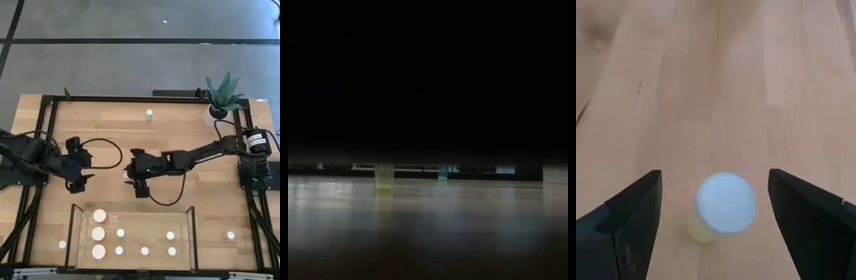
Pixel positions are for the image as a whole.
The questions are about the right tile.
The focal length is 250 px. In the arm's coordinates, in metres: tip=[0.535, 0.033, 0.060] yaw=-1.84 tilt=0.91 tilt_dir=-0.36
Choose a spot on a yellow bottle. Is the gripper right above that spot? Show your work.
Yellow bottle: at (722, 206)
Going straight down, the gripper lands at: (721, 181)
Gap right in the image ~ 0.000 m
Gap up in the image ~ -0.010 m
Image right, in the arm's axes = (cos(yaw), sin(yaw)) = (cos(-1.84), sin(-1.84)) = (-0.266, -0.964)
Image up, in the arm's axes = (-sin(yaw), cos(yaw)) = (0.964, -0.266)
Move = gap right * image right + gap up * image up = 0.000 * (-0.266, -0.964) + (-0.010) * (0.964, -0.266) = (-0.010, 0.003) m
Target = tip + move = (0.535, 0.033) + (-0.010, 0.003) = (0.525, 0.036) m
Length of the move = sqrt((-0.010)**2 + 0.003**2) = 0.010 m
Lined up (within 0.02 m)? 0.010 < 0.02, so yes
